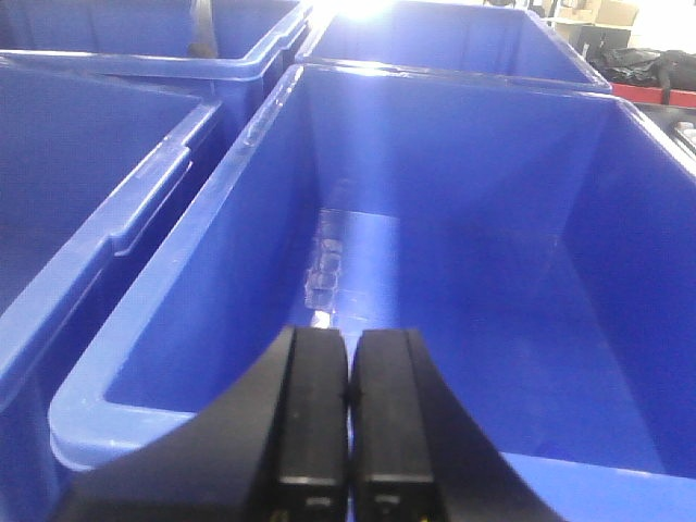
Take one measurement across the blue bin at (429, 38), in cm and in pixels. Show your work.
Real size ≈ 33.2 cm
Edges: (316, 28), (576, 52)
Size in pixels = sqrt((576 - 316)^2 + (52 - 28)^2) = 261 px
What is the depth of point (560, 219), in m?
0.608
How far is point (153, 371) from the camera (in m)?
0.242
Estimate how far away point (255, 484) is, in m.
0.063
